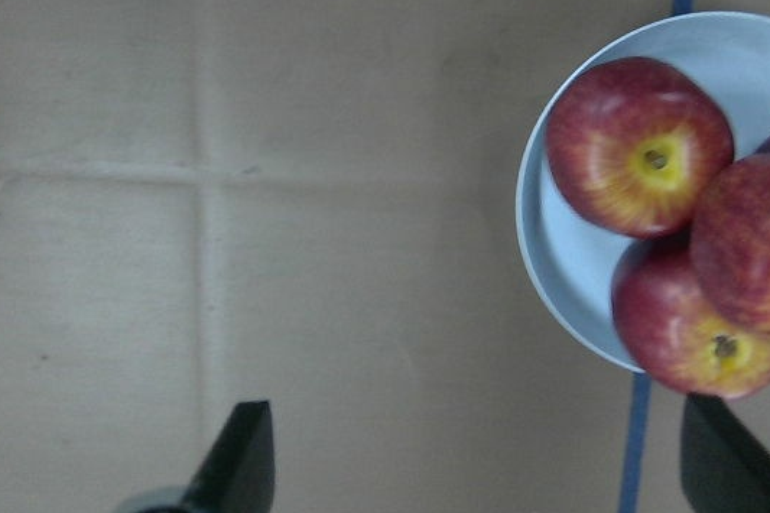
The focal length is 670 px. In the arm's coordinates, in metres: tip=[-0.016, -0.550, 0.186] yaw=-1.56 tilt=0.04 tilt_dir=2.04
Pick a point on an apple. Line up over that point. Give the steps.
Apple: pixel (637, 139)
Where the gripper would land: (462, 242)
Gap right in the picture ≈ 0.069 m
Gap up in the picture ≈ 0.059 m
Picture right, in the arm's axes = (cos(yaw), sin(yaw)) = (cos(-1.56), sin(-1.56)) = (0.011, -1.000)
Picture up, in the arm's axes = (-sin(yaw), cos(yaw)) = (1.000, 0.011)
Move = gap right × picture right + gap up × picture up = 0.069 × (0.011, -1.000) + 0.059 × (1.000, 0.011) = (0.060, -0.068) m
New position = tip + move = (-0.016, -0.550) + (0.060, -0.068) = (0.044, -0.618) m
Distance to move = √(0.060² + (-0.068)²) = 0.091 m
Lined up already (within 0.02 m)? 0.091 ≥ 0.02, so no
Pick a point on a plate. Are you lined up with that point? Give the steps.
Plate: pixel (769, 71)
Where the gripper would land: (462, 242)
Gap right in the picture ≈ 0.148 m
Gap up in the picture ≈ 0.086 m
Picture right, in the arm's axes = (cos(yaw), sin(yaw)) = (cos(-1.56), sin(-1.56)) = (0.011, -1.000)
Picture up, in the arm's axes = (-sin(yaw), cos(yaw)) = (1.000, 0.011)
Move = gap right × picture right + gap up × picture up = 0.148 × (0.011, -1.000) + 0.086 × (1.000, 0.011) = (0.088, -0.147) m
New position = tip + move = (-0.016, -0.550) + (0.088, -0.147) = (0.072, -0.697) m
Distance to move = √(0.088² + (-0.147)²) = 0.171 m
Lined up (within 0.02 m)? 0.171 ≥ 0.02, so no
